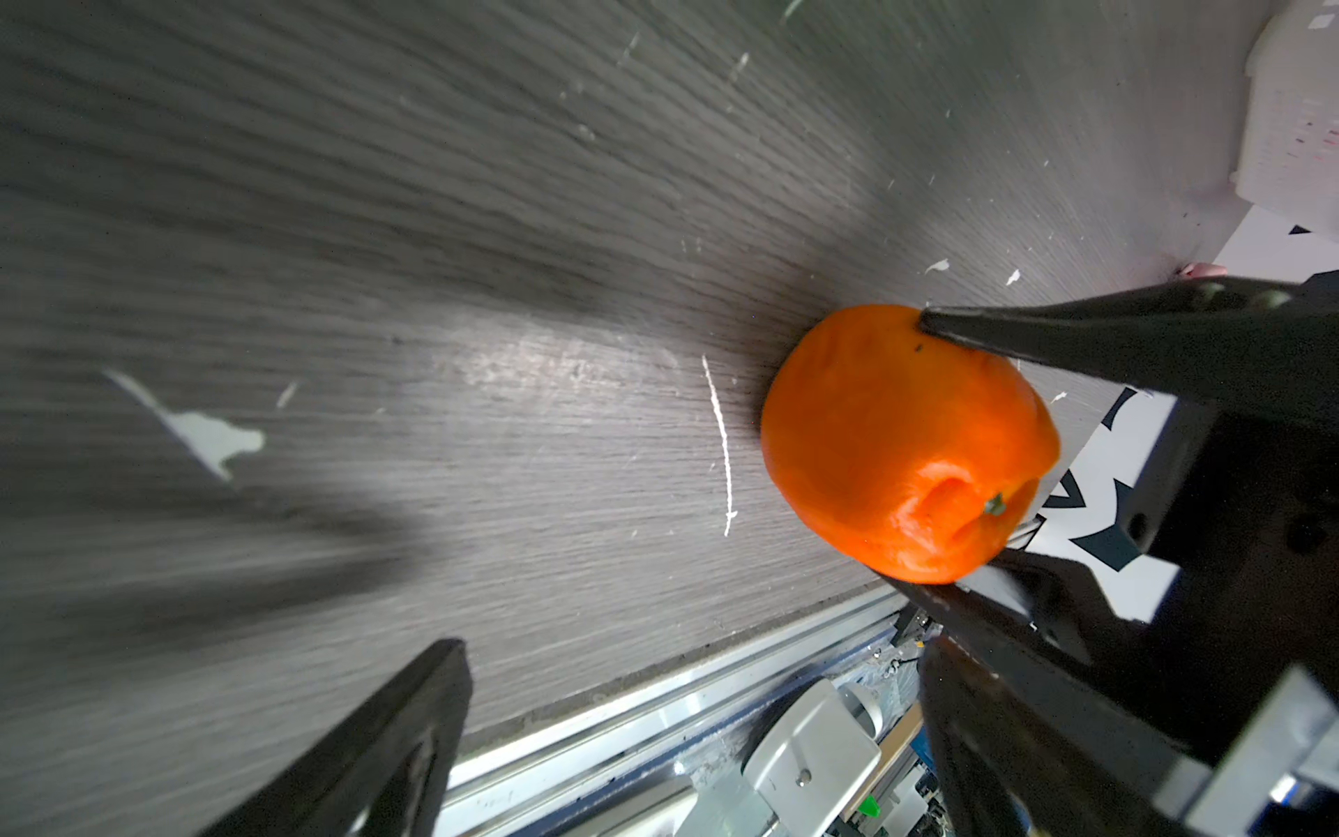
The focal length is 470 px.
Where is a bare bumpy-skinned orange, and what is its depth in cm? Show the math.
Location: (909, 431)
Edges: (836, 548), (961, 347)
Size in pixels = √((961 − 836)² + (548 − 347)²) = 237 px
Actual size ≈ 5.6 cm
Depth = focal length × actual size ÷ size in pixels = 470 × 5.6 ÷ 237 = 11.1 cm
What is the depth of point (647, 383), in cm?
11.9
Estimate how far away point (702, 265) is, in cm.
11.1
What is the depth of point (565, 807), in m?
0.201
